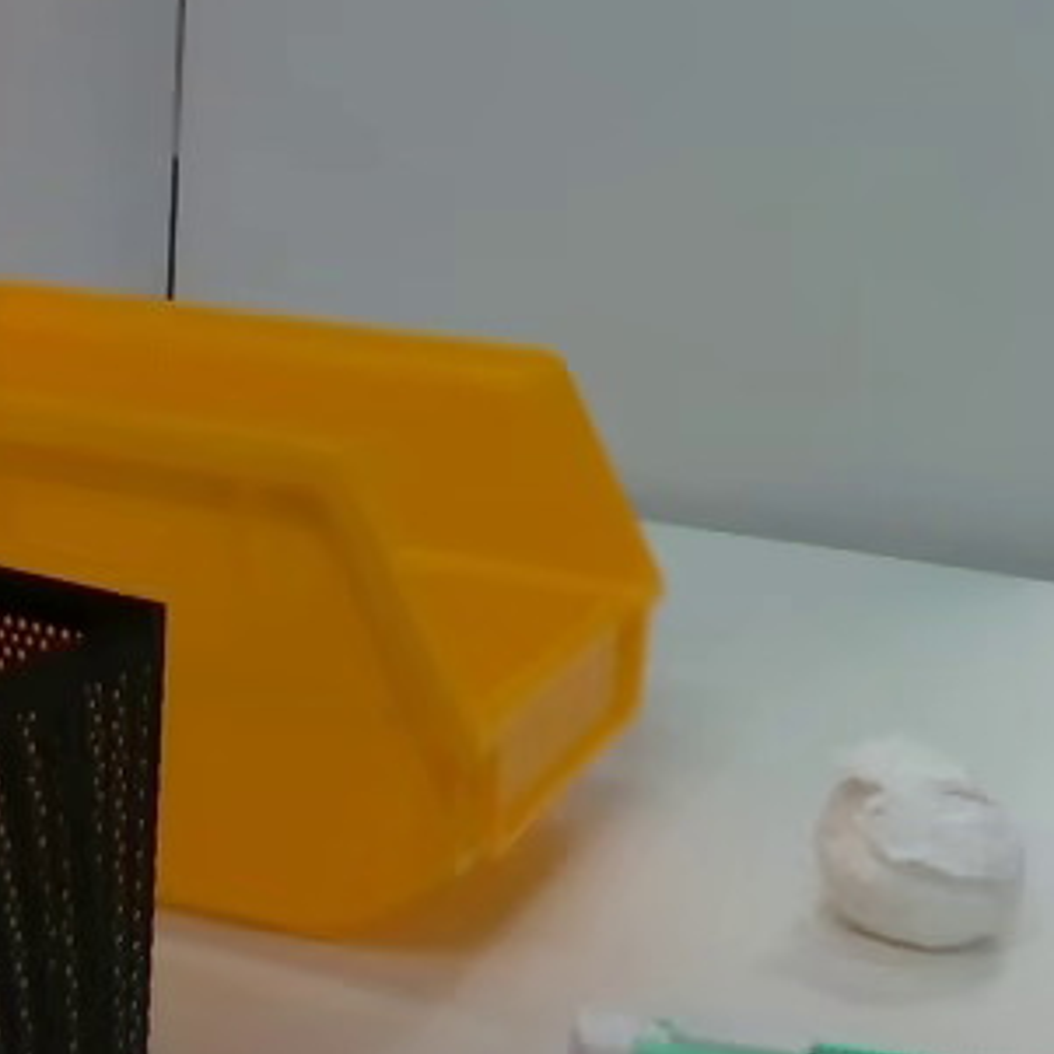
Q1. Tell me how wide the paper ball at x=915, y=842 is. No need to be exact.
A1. 5 cm.

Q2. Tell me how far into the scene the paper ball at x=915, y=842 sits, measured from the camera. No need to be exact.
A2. 52 cm.

